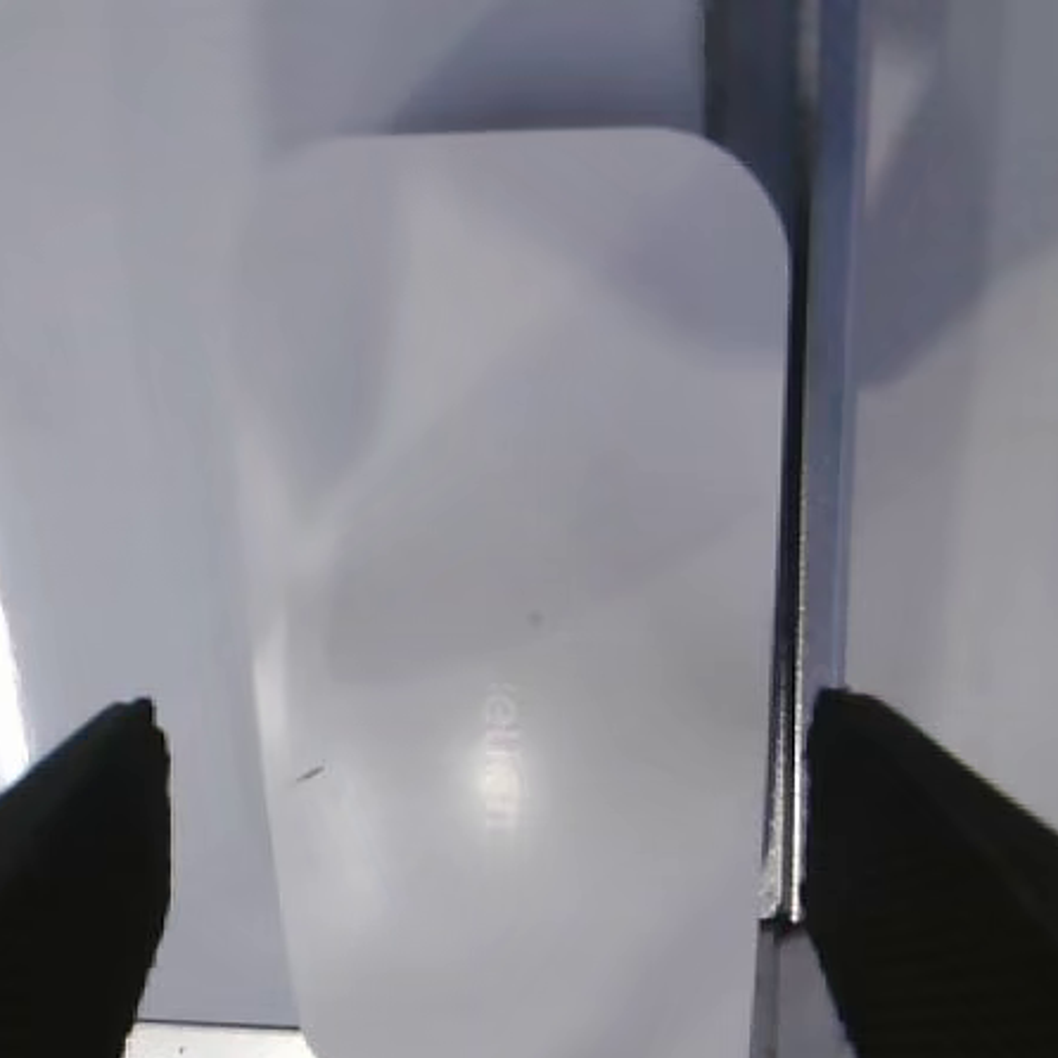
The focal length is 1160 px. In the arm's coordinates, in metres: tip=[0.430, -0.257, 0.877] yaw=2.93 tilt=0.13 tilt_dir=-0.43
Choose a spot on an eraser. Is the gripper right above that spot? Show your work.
Eraser: pixel (511, 572)
Spot straight below the gripper: (499, 666)
Offset right in the image ≈ 0.002 m
Offset up in the image ≈ 0.012 m
Image right, in the arm's axes = (cos(yaw), sin(yaw)) = (cos(2.93), sin(2.93)) = (-0.978, 0.210)
Image up, in the arm's axes = (-sin(yaw), cos(yaw)) = (-0.210, -0.978)
Move = offset right × image right + offset up × image up = 0.002 × (-0.978, 0.210) + 0.012 × (-0.210, -0.978) = (-0.004, -0.011) m
Goal = tip + move = (0.430, -0.257) + (-0.004, -0.011) = (0.426, -0.268) m
Length of the move = √((-0.004)² + (-0.011)²) = 0.012 m
Lined up (within 0.02 m)? 0.012 < 0.02, so yes
